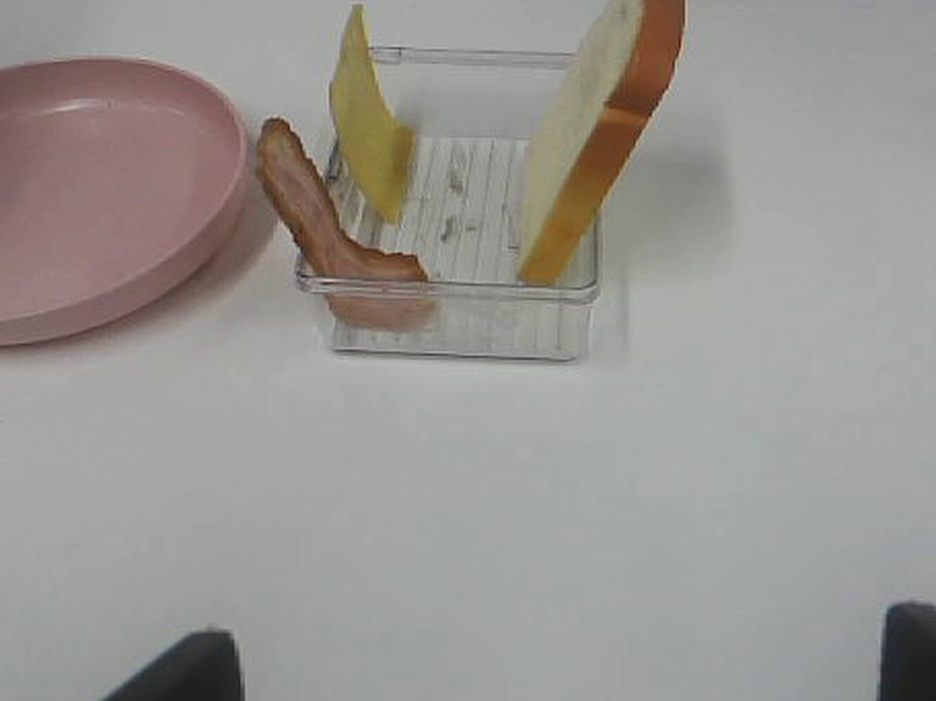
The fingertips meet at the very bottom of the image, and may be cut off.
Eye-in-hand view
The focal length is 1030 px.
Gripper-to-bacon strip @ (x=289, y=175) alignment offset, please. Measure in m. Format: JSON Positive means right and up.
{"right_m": -0.102, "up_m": 0.014}
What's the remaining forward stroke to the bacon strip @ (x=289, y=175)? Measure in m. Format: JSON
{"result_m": 0.347}
